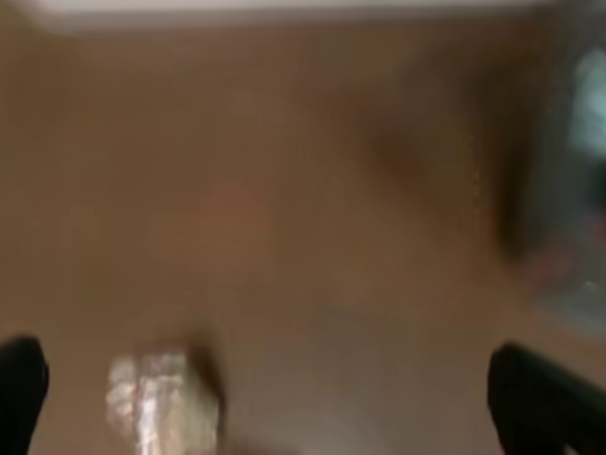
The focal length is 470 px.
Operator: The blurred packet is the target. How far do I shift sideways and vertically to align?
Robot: 10.0 cm to the left, then 27.8 cm down
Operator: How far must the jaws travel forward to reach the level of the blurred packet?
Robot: 22.9 cm
